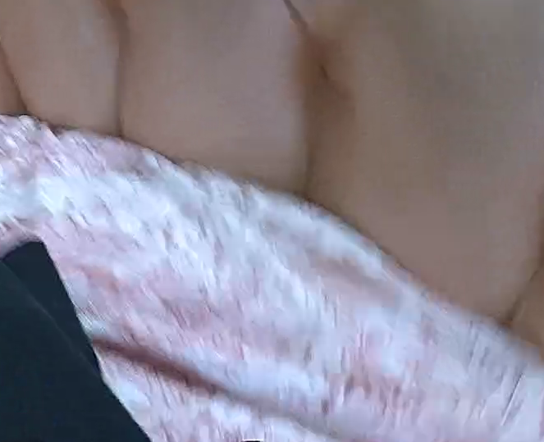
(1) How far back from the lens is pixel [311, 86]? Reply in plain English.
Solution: Pixel [311, 86] lies at roughly 24.0 centimetres from the camera.
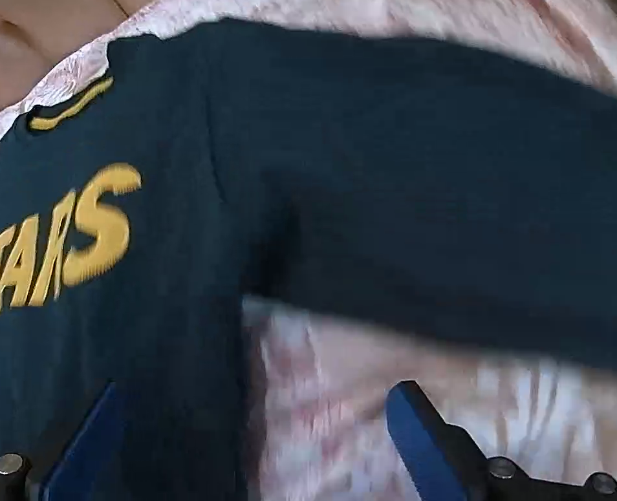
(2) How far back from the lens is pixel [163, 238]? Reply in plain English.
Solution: Pixel [163, 238] lies at roughly 14.2 centimetres from the camera.
